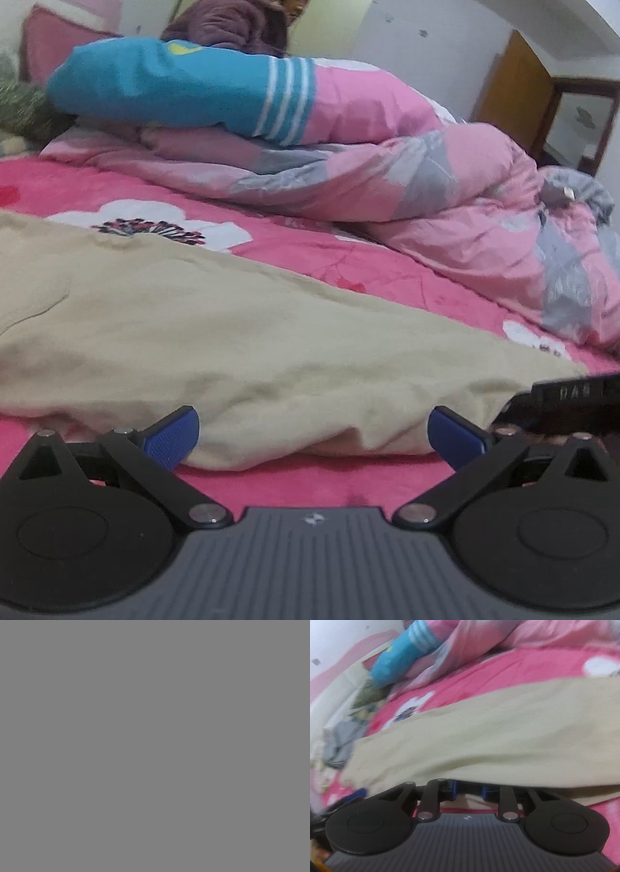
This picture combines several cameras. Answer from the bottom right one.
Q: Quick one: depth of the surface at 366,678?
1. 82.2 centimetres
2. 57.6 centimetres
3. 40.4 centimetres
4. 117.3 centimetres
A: 1
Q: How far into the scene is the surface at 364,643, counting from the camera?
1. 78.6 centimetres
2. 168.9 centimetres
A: 1
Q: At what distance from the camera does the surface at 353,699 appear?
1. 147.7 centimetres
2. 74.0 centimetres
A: 2
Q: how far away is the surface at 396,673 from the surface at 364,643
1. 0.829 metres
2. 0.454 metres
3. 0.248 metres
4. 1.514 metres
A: 1
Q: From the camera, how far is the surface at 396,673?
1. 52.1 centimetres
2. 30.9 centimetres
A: 1
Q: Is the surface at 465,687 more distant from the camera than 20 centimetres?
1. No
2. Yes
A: 2
